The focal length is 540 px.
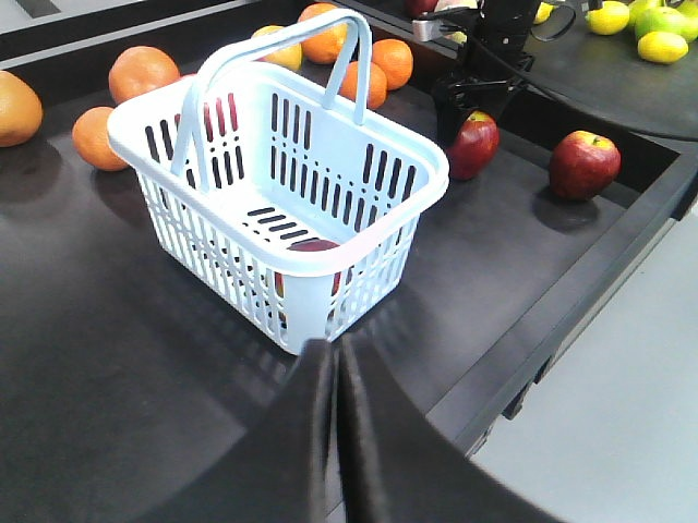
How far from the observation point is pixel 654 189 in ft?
1.817

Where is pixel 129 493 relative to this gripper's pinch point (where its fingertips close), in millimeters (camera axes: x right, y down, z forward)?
(-147, 156, 267)

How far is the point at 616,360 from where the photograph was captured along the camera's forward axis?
51.53 inches

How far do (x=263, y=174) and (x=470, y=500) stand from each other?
58.9 centimetres

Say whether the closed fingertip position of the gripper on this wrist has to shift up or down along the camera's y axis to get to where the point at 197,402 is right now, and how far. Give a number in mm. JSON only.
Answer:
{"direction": "down", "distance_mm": 109}

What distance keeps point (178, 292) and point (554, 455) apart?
3.058ft

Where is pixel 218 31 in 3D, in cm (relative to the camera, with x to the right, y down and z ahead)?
(-19.5, -34.1, 91.0)

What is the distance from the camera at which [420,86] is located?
86.0 cm

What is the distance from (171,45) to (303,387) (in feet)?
2.856

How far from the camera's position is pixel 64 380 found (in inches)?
17.77

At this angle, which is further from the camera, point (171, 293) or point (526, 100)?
point (526, 100)

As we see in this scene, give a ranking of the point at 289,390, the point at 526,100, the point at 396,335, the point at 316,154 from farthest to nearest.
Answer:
the point at 526,100
the point at 316,154
the point at 396,335
the point at 289,390

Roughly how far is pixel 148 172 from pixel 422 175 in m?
0.230

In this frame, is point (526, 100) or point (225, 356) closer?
point (225, 356)

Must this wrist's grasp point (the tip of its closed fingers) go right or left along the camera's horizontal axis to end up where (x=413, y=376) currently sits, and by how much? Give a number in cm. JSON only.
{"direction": "right", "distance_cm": 6.9}

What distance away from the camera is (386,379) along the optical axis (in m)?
0.095

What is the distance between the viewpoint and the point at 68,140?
713 millimetres

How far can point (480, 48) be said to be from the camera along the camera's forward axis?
57.4cm

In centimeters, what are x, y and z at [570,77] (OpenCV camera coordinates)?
(39.9, -26.4, 91.6)

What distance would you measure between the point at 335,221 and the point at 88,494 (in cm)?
33.2

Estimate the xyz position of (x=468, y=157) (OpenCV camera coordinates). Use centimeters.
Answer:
(16.0, -9.1, 64.4)

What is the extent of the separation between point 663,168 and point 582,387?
0.762m

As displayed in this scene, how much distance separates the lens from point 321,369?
0.322 ft

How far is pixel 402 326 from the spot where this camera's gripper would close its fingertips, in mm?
398

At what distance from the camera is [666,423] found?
3.916 feet

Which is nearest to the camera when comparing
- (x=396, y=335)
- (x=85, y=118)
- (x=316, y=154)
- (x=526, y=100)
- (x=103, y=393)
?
(x=103, y=393)

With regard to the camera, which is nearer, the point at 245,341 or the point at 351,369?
the point at 351,369
